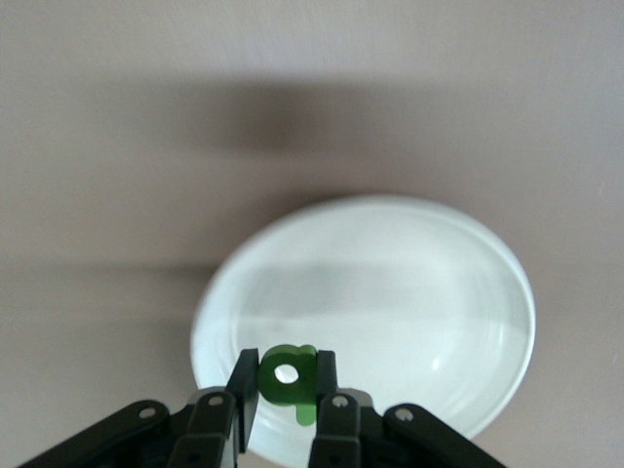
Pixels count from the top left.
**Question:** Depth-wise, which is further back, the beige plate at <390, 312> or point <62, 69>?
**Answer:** the beige plate at <390, 312>

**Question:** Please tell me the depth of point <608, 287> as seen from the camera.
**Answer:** approx. 23.3 centimeters

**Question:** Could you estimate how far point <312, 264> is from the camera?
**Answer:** approx. 21.2 centimeters

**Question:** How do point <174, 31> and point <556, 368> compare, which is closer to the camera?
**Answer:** point <174, 31>

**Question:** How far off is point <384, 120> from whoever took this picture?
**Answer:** approx. 18.8 centimeters

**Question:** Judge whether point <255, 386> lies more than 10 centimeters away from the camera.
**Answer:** yes

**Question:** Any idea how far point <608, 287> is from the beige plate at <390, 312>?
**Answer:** approx. 13.9 centimeters

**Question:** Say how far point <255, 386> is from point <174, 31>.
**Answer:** approx. 15.9 centimeters

